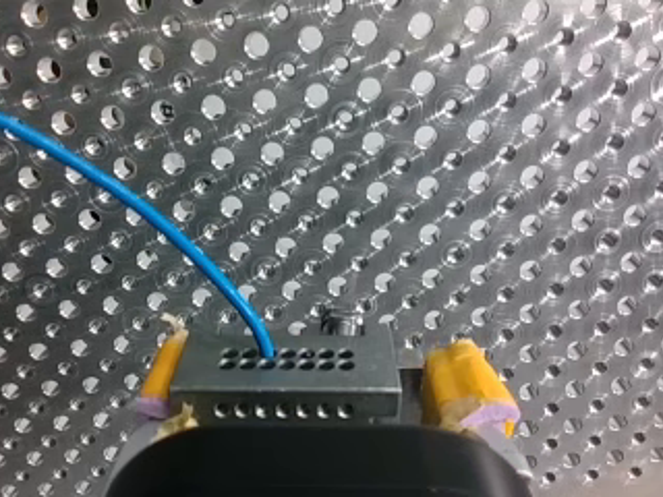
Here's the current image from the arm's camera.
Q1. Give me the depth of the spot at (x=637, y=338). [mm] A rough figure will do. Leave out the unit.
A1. 274

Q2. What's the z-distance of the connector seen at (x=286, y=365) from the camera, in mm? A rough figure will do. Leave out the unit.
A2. 121

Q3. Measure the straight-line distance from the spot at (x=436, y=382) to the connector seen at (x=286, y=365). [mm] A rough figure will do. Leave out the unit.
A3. 29

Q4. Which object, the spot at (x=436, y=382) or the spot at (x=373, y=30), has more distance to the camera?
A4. spot at (x=373, y=30)

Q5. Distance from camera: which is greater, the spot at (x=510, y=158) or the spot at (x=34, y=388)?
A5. spot at (x=34, y=388)

